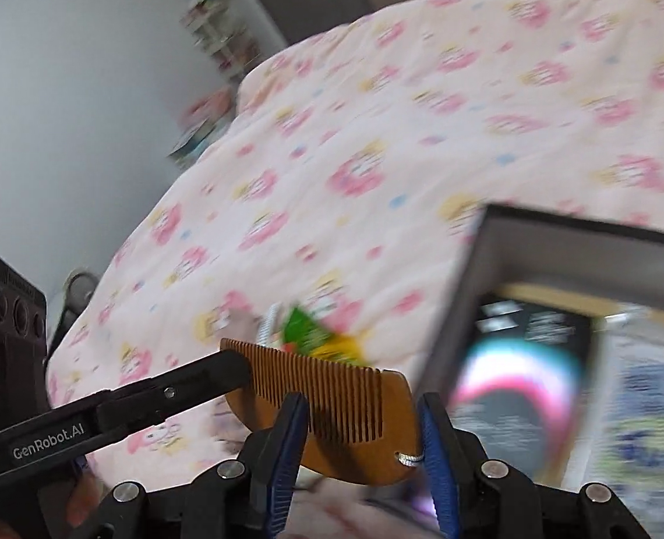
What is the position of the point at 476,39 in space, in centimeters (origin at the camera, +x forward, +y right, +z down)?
(58.8, 28.2, -48.7)

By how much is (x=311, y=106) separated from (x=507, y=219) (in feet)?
1.992

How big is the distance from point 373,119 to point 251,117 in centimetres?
47.6

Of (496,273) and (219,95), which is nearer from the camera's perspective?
(496,273)

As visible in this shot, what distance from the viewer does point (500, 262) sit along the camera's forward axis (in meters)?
0.303

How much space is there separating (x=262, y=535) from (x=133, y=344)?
0.592 meters

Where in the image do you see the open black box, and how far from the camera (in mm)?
(628, 253), 206 mm

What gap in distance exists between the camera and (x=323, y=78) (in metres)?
0.801

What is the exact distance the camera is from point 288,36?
2439mm

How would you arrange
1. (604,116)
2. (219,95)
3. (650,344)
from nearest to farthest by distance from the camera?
1. (650,344)
2. (604,116)
3. (219,95)

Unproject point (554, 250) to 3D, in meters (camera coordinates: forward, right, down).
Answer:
(0.254, 0.180, -0.020)

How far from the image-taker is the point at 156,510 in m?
0.059

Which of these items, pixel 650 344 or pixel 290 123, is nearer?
pixel 650 344

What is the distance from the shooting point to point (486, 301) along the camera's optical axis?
0.278 m

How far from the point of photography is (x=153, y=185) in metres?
1.986

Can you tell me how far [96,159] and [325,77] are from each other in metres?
1.622

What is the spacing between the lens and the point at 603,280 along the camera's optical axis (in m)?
0.243

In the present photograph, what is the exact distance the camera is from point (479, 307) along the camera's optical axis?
279 mm
